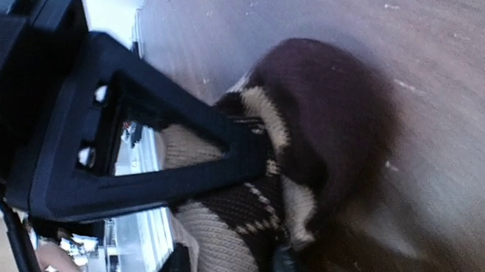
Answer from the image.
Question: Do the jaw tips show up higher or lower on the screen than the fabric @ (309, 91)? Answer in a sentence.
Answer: In the image, the jaw tips appear lower than the fabric @ (309, 91).

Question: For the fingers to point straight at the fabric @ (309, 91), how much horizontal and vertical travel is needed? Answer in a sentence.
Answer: The move is 23 mm right and 59 mm up.

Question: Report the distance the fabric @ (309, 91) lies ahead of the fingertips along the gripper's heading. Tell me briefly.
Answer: Close to 13 mm.

